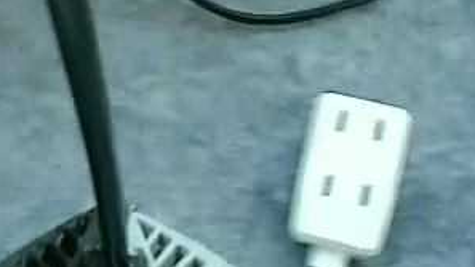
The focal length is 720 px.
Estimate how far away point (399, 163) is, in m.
0.23
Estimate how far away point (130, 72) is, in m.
0.26
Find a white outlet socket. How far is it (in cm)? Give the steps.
Pixel: (352, 175)
Opposite edges: (297, 175), (397, 197)
Apparent span = √((397 − 297)² + (197 − 175)²) = 102 px
Physical span ≈ 3.1 cm
Depth = focal length × physical span ÷ apparent span = 720 × 3.1 ÷ 102 = 21.9 cm
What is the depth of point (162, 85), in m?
0.26
